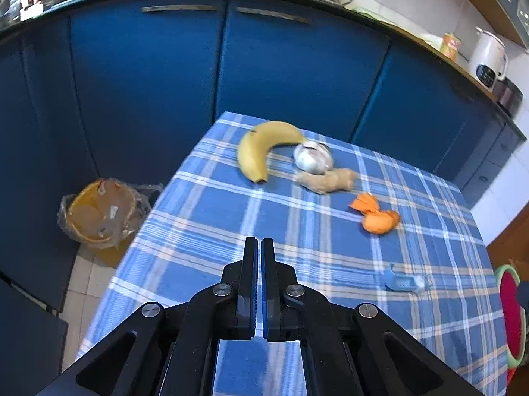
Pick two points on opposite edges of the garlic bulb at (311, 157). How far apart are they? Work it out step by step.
Real size ≈ 5.3 cm
Endpoints: (294, 157), (332, 157)
Size in pixels = 332 - 294 = 38 px
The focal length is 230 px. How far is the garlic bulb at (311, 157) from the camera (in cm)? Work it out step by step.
Depth = focal length * real size / size in pixels = 230 * 5.3 / 38 = 32.1 cm
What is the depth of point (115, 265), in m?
0.623
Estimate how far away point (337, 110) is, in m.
0.549
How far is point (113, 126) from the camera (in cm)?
50.3
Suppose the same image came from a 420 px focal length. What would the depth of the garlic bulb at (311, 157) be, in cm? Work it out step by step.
Depth = focal length * real size / size in pixels = 420 * 5.3 / 38 = 58.6 cm
